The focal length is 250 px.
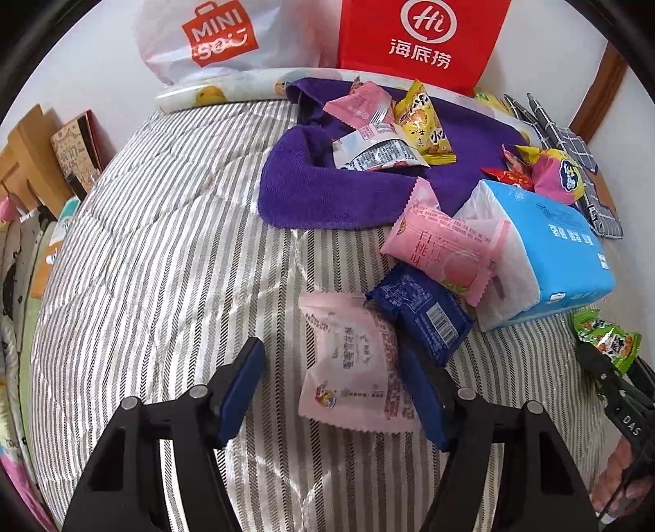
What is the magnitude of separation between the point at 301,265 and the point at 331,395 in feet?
0.262

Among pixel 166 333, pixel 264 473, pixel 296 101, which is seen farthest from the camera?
pixel 296 101

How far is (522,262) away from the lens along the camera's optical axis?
106mm

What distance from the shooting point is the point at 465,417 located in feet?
0.204

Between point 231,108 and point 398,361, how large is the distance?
0.336m

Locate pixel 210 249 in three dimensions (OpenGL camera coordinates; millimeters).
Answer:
(-79, 19, -149)

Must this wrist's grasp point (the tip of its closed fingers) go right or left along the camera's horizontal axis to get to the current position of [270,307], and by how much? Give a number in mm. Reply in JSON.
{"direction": "left", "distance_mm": 34}

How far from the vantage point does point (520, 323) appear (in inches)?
5.63

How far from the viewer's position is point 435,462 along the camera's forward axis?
0.100 m

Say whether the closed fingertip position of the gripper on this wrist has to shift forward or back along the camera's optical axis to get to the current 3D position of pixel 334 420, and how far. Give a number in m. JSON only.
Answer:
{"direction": "back", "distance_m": 0.039}

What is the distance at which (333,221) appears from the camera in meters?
0.159

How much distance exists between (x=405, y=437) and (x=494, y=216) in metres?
0.135

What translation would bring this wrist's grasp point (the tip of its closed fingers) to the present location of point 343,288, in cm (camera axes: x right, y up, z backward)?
(0.7, 2.9, -1.6)

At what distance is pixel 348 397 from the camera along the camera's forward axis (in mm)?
96

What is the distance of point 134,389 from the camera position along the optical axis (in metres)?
0.099

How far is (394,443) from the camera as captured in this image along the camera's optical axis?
0.105m

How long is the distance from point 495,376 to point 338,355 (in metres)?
0.106

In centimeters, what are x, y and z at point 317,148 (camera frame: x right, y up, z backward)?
(-1.2, 10.2, -18.0)

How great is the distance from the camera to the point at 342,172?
0.456ft

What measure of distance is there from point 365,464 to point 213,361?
94 millimetres

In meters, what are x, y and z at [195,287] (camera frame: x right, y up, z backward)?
(-0.082, -0.006, -0.136)

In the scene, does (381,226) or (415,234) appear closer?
(415,234)

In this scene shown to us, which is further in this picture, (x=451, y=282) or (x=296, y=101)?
(x=296, y=101)

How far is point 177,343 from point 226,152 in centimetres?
17.7

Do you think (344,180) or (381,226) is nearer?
(344,180)

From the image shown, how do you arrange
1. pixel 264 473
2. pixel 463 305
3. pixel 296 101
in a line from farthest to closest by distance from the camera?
pixel 296 101, pixel 463 305, pixel 264 473

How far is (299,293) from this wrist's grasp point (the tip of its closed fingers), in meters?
0.034
